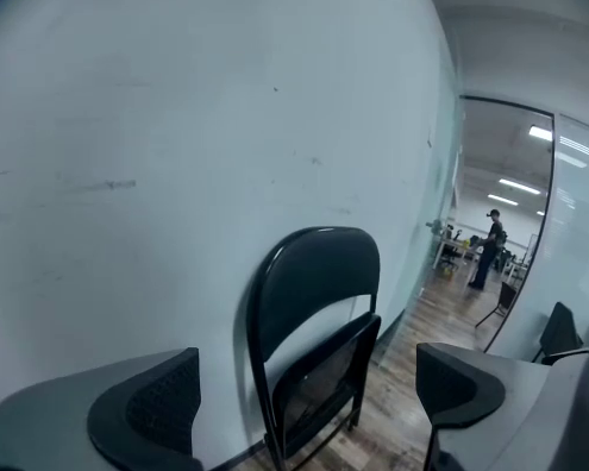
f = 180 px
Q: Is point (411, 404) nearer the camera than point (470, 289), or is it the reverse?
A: point (411, 404)
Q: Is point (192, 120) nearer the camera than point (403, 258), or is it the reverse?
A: point (192, 120)
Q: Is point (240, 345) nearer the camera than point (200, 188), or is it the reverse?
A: point (200, 188)
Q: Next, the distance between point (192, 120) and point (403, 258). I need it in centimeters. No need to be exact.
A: 106 cm
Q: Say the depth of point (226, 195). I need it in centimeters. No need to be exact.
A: 23 cm
